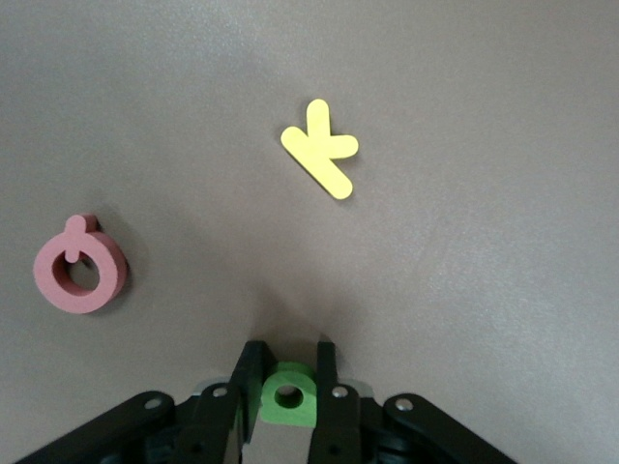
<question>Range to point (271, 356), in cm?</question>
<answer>15.5 cm.</answer>
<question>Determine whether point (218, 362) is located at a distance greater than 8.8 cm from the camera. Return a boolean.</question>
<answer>True</answer>
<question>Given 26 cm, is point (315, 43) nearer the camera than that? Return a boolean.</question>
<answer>True</answer>
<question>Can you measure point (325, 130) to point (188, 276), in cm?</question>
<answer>7.9 cm.</answer>
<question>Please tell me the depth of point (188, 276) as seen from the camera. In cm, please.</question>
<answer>15.1 cm.</answer>
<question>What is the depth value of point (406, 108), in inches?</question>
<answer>5.6 in.</answer>
